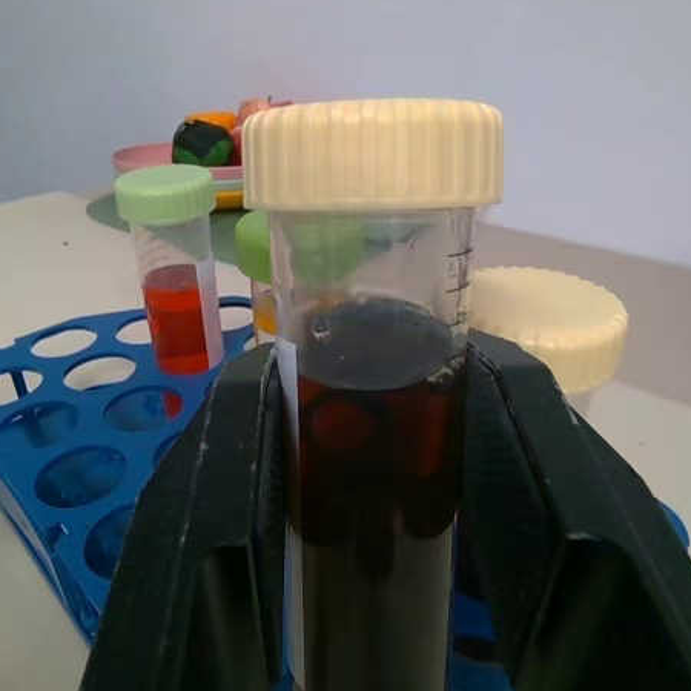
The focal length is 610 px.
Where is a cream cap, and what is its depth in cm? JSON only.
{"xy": [561, 317], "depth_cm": 11.8}
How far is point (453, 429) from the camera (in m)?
0.080
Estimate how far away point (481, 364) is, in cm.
8.0
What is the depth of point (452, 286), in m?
0.076
